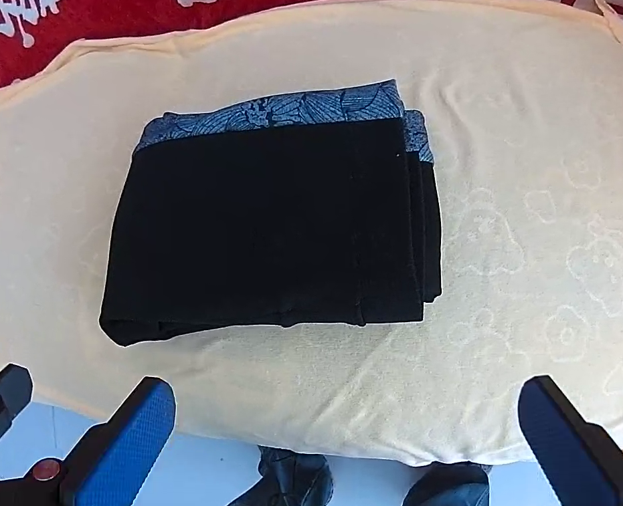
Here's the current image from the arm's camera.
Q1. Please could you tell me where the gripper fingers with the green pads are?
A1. The gripper fingers' pads are actually blue, and they are at the lower left and lower right of the photo.

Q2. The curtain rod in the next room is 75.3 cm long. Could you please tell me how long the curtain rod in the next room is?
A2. 75.3 cm long

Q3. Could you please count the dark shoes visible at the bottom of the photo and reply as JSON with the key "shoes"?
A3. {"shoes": 2}

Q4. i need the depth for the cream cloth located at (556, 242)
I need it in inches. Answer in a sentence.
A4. From where the picture was taken, the cream cloth located at (556, 242) is about 12.8 inches away.

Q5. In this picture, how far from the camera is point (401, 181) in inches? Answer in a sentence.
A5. The z-distance from the camera to point (401, 181) is 11.8 inches.

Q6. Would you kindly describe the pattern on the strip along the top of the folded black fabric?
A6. Dark leaf-like line pattern

